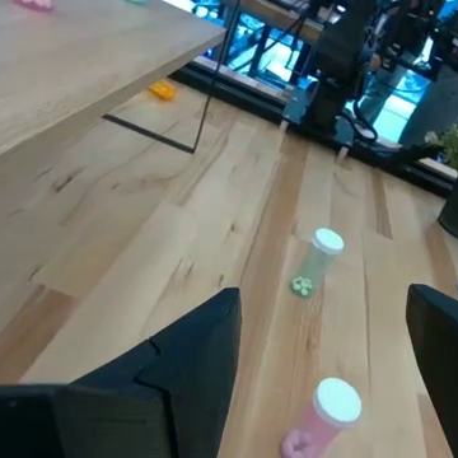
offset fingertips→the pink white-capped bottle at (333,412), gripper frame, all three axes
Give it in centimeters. About 1.5cm to the right, 10.9cm down and 7.6cm forward.
